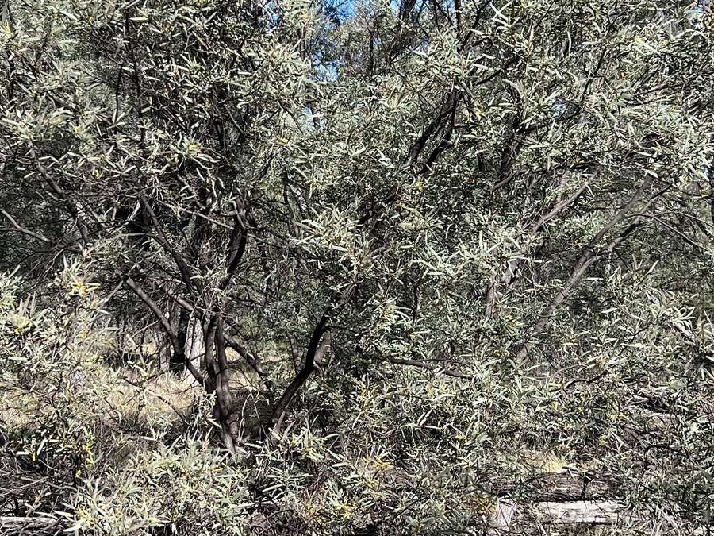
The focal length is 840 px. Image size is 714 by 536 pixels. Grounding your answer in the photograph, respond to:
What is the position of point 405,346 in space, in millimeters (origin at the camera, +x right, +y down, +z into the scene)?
(213, 354, 4052)

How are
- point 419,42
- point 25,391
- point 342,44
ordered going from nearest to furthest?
1. point 25,391
2. point 419,42
3. point 342,44

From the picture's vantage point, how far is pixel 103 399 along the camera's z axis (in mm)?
4012

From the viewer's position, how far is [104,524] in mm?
3351

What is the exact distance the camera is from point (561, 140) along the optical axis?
3872 mm

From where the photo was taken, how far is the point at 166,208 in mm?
4760

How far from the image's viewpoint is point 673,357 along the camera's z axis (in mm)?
3901

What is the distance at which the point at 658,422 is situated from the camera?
402 centimetres

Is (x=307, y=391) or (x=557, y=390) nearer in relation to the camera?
(x=557, y=390)

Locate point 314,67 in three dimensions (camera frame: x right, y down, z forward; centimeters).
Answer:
(-25, -117, 481)

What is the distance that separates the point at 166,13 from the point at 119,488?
2223 mm

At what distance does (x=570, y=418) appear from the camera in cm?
395

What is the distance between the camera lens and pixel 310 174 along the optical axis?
403 cm

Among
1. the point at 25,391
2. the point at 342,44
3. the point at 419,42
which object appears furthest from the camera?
the point at 342,44

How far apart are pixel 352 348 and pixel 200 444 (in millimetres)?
916

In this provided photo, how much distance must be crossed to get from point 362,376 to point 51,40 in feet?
8.48

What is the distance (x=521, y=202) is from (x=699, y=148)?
2.93 ft

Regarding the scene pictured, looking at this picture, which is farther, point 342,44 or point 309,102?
point 342,44

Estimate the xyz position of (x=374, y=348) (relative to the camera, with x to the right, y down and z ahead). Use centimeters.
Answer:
(7, 38, 417)

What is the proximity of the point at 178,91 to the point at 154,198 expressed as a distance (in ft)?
2.19

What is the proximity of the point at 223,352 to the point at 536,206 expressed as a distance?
217cm

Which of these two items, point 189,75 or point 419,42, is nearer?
point 189,75

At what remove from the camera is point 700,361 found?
3.96 meters
